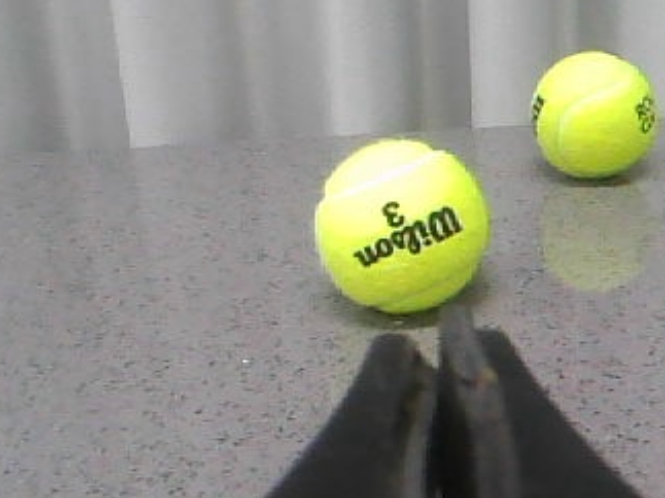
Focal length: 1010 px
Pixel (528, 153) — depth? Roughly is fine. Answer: The distance from the camera to pixel (528, 153) is 0.60m.
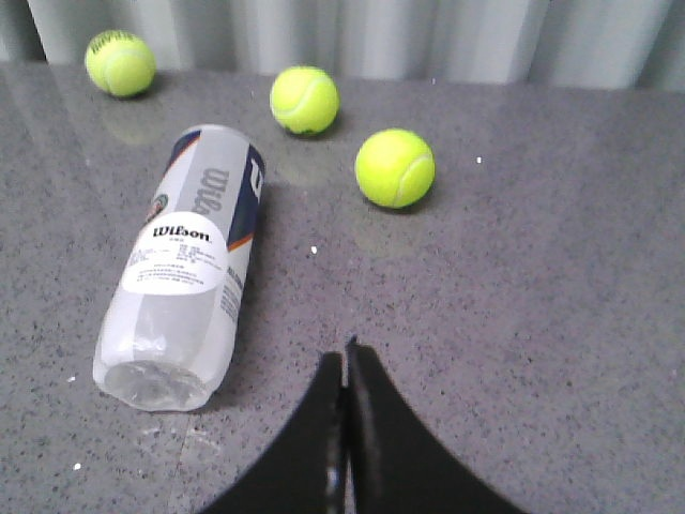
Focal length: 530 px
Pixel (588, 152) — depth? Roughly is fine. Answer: The distance from the camera to pixel (588, 152) is 0.54m.
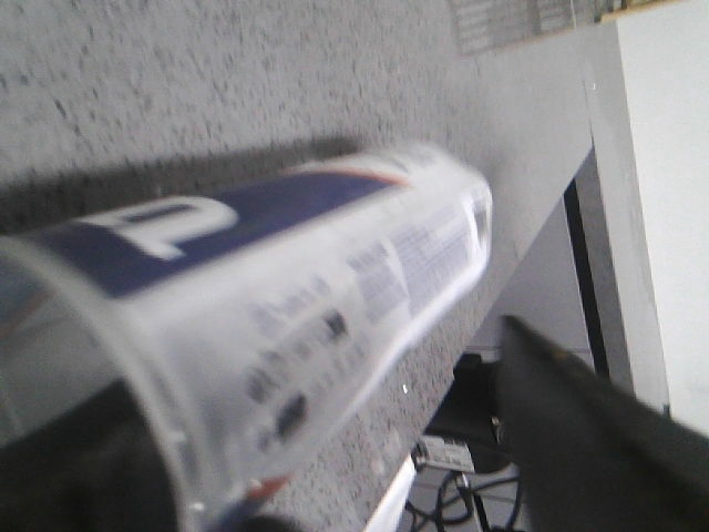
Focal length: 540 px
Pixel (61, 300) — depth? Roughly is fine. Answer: The distance from the camera to pixel (61, 300) is 0.14m.
